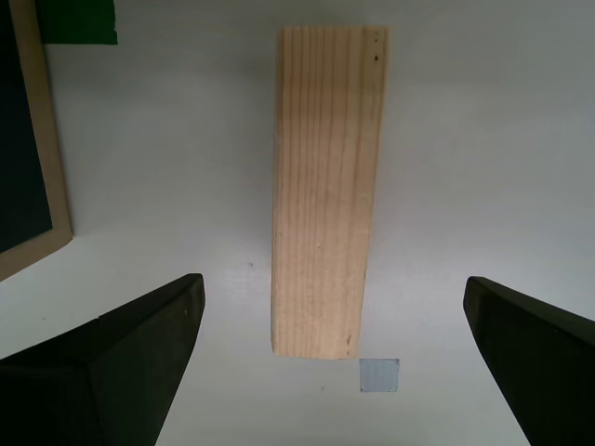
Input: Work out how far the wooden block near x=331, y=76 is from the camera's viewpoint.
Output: 11.7 centimeters.
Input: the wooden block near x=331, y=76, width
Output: 3.5 centimeters.
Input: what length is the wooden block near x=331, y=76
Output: 12.2 centimeters.
